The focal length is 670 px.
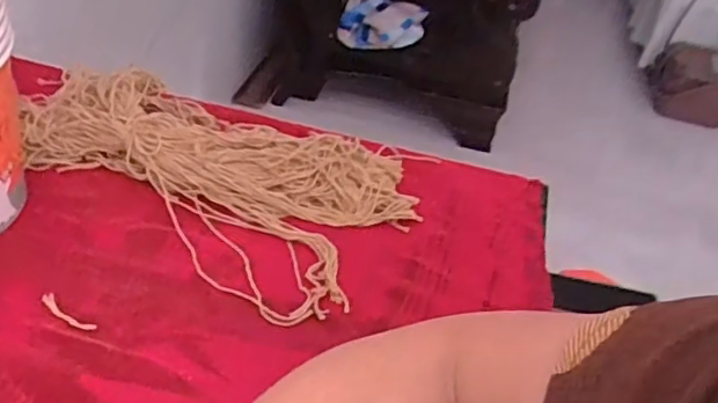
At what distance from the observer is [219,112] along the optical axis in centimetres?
63.4

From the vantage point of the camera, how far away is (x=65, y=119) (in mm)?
560

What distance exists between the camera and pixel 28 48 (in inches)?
71.83

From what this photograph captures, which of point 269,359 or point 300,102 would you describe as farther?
point 300,102

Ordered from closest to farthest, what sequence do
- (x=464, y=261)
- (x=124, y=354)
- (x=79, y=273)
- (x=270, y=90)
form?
(x=124, y=354) → (x=79, y=273) → (x=464, y=261) → (x=270, y=90)

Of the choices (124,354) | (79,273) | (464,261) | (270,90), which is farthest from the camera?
(270,90)

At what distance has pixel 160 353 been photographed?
0.434 meters

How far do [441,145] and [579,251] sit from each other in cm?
54.2

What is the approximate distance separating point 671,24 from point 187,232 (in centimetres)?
222.7

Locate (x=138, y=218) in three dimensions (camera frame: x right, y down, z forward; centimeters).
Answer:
(-17.2, 1.3, 52.1)

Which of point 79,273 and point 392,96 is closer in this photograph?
point 79,273

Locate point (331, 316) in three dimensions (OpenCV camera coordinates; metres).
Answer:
(-0.019, 0.081, 0.468)

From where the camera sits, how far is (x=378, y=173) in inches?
22.41

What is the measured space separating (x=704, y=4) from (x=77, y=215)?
2.336m

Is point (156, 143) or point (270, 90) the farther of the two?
point (270, 90)

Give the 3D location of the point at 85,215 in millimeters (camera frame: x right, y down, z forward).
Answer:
(-211, 11, 515)

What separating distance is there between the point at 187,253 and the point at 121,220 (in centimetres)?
6.2

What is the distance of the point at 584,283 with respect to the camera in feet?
3.213

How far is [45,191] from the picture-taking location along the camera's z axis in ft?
1.752

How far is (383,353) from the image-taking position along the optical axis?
1.177ft

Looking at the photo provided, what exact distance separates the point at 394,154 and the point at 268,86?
1.727m

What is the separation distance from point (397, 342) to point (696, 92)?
7.384 feet

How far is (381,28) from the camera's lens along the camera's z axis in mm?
1937
